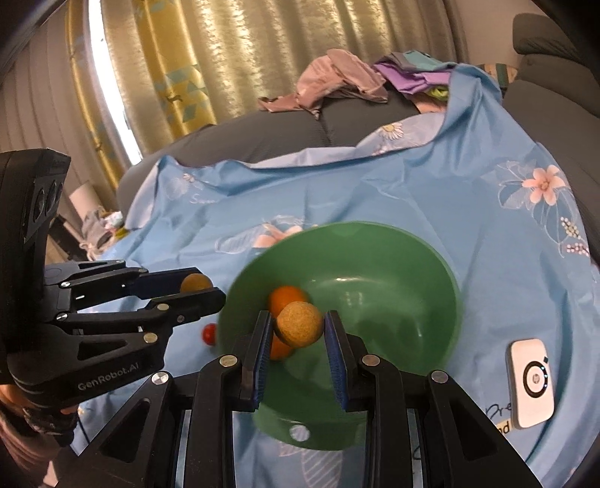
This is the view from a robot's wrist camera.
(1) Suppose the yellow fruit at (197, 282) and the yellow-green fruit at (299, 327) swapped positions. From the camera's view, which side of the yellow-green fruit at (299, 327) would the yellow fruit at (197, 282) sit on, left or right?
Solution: right
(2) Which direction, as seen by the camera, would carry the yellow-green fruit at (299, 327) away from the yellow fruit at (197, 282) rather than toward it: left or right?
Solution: right
